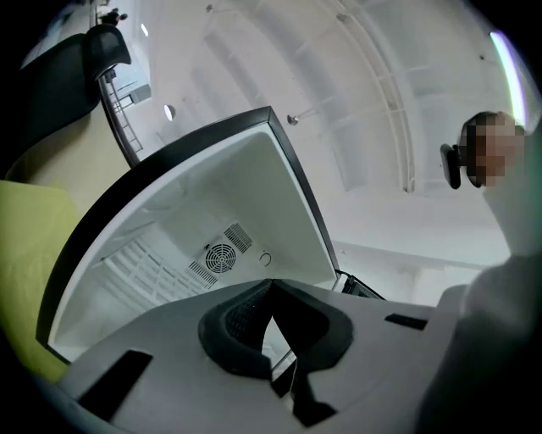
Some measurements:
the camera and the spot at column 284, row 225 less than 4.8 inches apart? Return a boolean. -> false
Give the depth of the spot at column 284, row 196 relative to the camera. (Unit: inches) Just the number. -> 8.1
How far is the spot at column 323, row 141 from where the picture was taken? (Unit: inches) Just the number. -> 79.2
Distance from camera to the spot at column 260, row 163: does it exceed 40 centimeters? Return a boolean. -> false
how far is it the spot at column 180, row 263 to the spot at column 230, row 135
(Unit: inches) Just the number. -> 11.8
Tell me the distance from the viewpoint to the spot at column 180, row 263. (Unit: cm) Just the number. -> 25.8
